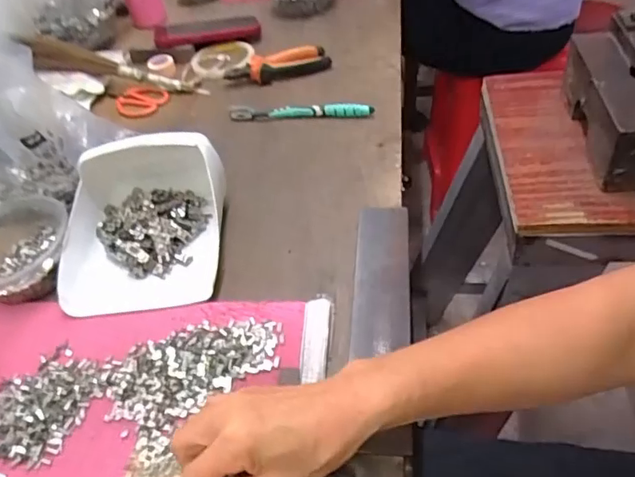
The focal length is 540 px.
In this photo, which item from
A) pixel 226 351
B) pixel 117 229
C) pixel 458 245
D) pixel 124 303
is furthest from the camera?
pixel 458 245

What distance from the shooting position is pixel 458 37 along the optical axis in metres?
1.137

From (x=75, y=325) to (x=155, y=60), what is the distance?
46.6 centimetres

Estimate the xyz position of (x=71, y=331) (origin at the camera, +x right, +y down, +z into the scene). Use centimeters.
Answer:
(-22.0, 8.3, 48.4)

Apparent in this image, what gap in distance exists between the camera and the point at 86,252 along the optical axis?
1.740 ft

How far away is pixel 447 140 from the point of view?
1379 mm

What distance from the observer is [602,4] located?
6.721 ft

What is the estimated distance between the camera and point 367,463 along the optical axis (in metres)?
0.384

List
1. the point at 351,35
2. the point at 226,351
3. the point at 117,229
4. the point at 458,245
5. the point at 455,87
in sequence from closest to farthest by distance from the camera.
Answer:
the point at 226,351 → the point at 117,229 → the point at 351,35 → the point at 458,245 → the point at 455,87

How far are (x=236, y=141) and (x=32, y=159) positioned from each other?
0.223 m

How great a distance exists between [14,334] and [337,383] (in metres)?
0.315

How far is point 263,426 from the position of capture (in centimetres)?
32.6

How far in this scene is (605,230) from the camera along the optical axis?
563mm

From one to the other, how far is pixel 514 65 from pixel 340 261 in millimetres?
903

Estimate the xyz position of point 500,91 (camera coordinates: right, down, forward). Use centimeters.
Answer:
(24.9, -20.0, 73.2)

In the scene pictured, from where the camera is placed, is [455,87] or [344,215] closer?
[344,215]

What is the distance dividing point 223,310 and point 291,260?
0.276 ft

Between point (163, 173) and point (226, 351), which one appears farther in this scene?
point (163, 173)

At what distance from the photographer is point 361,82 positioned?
76.4 centimetres

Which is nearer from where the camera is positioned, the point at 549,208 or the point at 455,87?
the point at 549,208

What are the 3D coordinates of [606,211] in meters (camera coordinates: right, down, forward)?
(0.299, -0.028, 0.560)

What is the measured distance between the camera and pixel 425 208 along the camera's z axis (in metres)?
1.593

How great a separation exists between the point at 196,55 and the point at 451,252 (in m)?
0.572
